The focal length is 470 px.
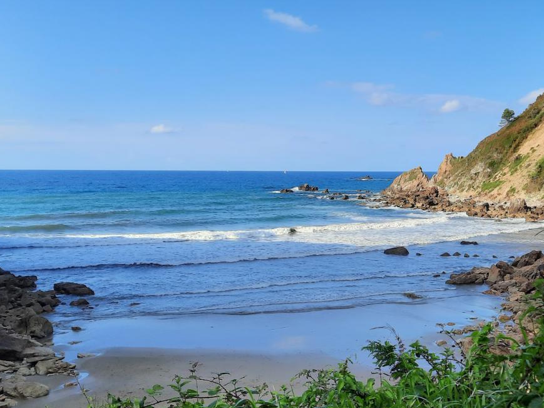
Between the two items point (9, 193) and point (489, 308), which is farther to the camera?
point (9, 193)

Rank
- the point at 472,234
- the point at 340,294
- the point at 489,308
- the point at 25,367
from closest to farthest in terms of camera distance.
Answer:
1. the point at 25,367
2. the point at 489,308
3. the point at 340,294
4. the point at 472,234

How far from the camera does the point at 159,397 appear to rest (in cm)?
803

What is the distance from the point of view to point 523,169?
166 ft

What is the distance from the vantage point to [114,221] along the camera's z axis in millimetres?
45597

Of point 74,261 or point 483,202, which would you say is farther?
point 483,202

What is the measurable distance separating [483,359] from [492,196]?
182 feet

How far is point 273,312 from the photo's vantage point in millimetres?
14500

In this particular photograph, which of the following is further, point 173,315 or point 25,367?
point 173,315

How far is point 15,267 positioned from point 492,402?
26568mm

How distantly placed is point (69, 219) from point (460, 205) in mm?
40517

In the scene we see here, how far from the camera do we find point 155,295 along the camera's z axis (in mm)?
17713

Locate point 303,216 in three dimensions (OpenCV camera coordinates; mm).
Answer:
(3411, 1295, 49464)

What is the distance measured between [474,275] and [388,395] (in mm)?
16343

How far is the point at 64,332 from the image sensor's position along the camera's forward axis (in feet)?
44.7

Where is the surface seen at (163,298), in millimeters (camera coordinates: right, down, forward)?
(-3807, 3370, 17184)

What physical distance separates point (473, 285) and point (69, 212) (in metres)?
46.2

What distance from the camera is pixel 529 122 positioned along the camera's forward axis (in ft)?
188

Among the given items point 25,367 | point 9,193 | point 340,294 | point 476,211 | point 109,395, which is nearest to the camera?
point 109,395

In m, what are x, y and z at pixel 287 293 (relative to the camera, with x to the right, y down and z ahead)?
(0.57, 3.23, 17.10)

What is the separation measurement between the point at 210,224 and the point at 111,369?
107ft

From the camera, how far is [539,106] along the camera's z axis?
60.4 metres

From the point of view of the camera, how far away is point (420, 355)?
125 inches
